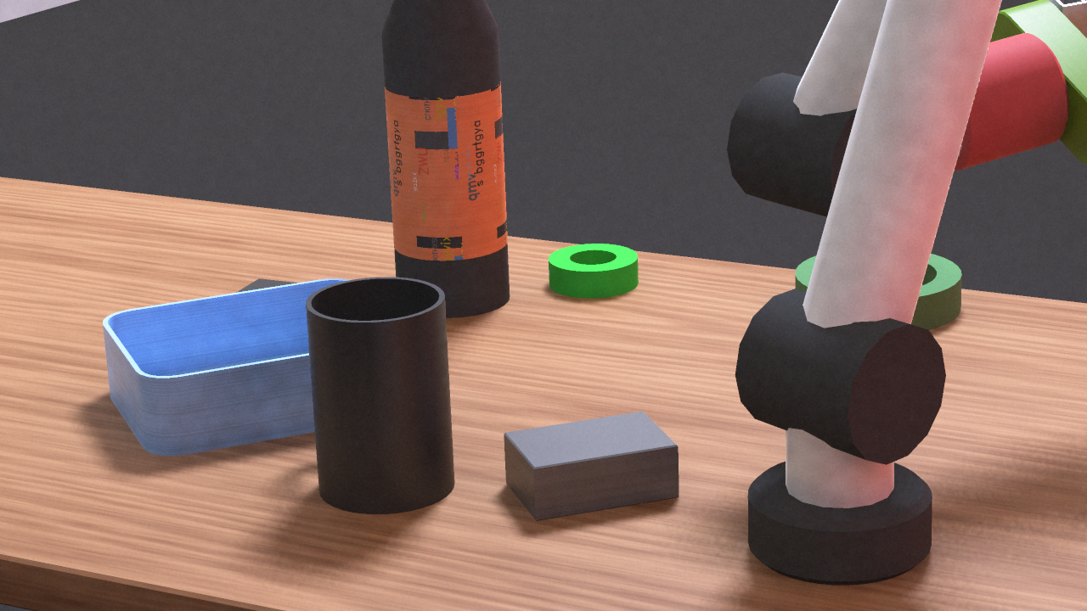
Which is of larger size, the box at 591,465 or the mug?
The mug
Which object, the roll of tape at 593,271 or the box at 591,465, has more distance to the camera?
The roll of tape
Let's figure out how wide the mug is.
0.07 meters
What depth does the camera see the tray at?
1.41 meters
